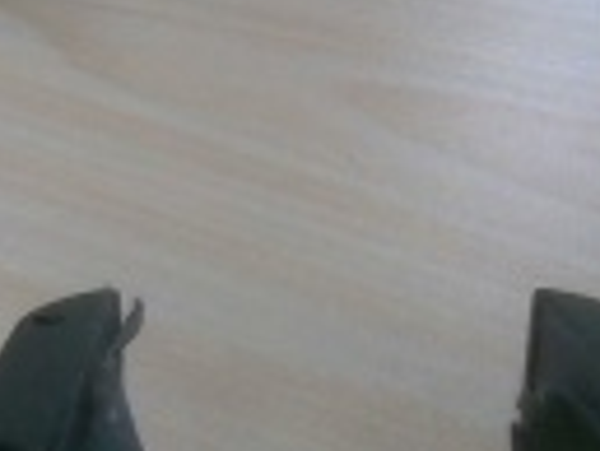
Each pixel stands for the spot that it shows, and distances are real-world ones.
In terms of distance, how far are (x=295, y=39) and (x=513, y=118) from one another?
4.7 cm

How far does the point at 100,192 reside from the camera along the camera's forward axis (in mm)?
174

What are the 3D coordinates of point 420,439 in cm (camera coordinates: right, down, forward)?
(1.6, 2.9, 13.7)

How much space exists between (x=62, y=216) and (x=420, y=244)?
2.36 inches

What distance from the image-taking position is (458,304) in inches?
6.07

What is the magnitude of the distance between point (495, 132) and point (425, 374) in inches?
2.21

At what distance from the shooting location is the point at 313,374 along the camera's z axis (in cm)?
14.5

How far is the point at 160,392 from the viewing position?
143 millimetres

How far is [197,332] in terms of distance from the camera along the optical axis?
0.151m

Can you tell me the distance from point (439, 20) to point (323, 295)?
0.078 m

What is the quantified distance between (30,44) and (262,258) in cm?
7.9

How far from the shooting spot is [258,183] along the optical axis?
6.90 inches

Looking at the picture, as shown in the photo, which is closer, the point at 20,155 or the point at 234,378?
the point at 234,378

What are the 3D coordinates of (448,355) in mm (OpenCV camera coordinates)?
(21, 19, 147)

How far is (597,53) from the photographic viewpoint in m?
0.200

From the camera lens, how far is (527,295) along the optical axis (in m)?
0.156

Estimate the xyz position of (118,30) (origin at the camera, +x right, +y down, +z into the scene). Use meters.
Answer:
(-0.038, -0.040, 0.210)

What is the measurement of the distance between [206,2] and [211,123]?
0.041m

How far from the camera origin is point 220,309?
15.4 centimetres
